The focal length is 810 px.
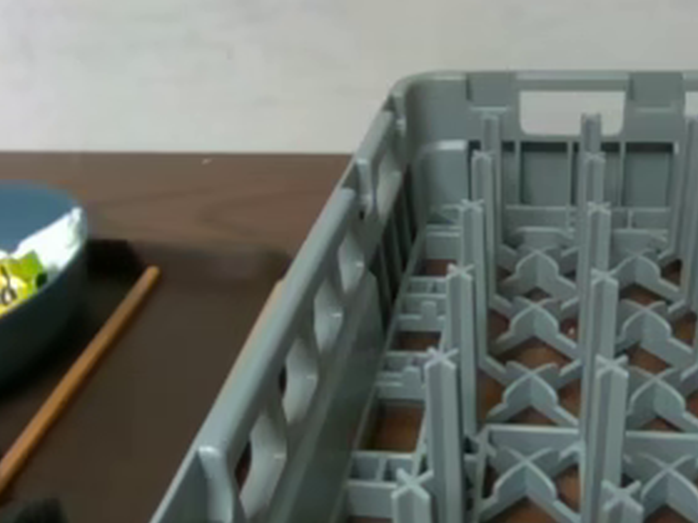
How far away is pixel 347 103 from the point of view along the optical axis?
614mm

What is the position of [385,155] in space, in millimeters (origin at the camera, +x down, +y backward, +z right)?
(-54, -417, 20)

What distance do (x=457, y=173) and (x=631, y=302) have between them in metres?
0.152

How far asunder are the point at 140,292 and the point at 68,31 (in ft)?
0.872

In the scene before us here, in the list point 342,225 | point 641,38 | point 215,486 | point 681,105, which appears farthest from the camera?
point 641,38

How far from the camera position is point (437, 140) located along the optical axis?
490 mm

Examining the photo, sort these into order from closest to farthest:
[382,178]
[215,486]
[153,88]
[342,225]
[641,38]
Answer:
[215,486] < [342,225] < [382,178] < [641,38] < [153,88]

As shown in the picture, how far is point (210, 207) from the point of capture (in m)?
0.571

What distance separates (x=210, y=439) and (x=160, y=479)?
14.0cm

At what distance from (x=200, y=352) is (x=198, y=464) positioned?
0.209 metres

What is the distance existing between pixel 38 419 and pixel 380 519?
0.171 m

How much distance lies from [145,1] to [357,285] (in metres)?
0.359

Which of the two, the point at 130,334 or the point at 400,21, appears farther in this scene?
the point at 400,21

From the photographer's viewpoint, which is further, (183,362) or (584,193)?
(584,193)

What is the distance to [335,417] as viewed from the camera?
0.313 metres

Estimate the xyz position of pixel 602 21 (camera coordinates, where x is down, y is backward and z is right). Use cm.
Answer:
(-16.6, -54.0, 17.5)

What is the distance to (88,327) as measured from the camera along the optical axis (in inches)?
17.95

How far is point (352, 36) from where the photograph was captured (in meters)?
0.587

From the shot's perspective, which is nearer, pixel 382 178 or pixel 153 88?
pixel 382 178

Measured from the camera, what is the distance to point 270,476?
251mm

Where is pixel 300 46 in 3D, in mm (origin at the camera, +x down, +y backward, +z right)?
(-157, -600, -33)

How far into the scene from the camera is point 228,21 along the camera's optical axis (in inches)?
23.76

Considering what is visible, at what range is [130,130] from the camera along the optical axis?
0.667m
